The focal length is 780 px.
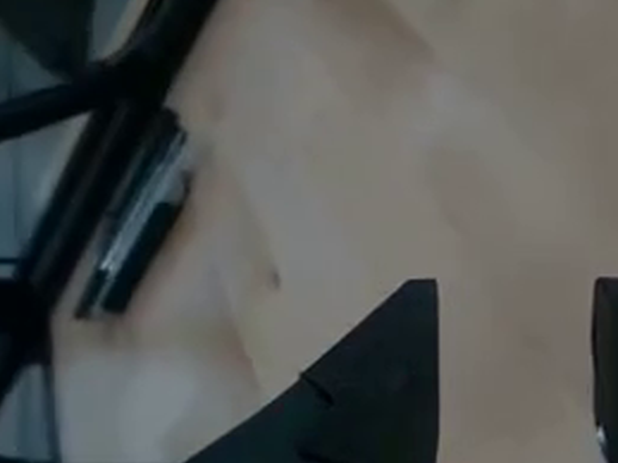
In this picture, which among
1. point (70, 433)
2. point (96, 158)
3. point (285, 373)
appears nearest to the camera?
point (285, 373)

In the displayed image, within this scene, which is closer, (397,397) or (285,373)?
(397,397)

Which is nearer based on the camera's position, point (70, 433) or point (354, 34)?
point (354, 34)

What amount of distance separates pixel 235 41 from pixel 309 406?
446mm

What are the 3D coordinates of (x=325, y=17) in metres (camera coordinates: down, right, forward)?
(-0.112, 0.010, 0.404)

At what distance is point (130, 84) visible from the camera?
1.859 ft

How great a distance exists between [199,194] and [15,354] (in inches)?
10.64

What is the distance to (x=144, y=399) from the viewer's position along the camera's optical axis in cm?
46.7

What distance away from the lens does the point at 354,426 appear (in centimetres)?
6.5

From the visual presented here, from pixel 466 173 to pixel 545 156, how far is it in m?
0.038

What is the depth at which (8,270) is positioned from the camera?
669 mm

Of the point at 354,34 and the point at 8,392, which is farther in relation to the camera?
the point at 8,392

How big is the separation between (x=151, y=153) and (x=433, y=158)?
27.8 cm

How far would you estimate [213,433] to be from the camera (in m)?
0.393

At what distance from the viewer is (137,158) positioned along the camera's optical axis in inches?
22.17

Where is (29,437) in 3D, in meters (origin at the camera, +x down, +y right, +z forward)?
(0.148, -0.198, 0.615)

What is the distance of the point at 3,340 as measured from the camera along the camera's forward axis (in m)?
0.655

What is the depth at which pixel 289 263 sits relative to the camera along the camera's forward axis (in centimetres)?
37.4

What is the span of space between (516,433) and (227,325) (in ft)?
0.659

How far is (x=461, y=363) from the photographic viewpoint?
0.868 feet

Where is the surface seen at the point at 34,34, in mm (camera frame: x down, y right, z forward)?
(-52, -70, 213)

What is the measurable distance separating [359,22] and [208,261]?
0.520 ft

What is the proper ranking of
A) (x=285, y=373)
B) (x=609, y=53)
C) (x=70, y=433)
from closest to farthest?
(x=609, y=53) < (x=285, y=373) < (x=70, y=433)
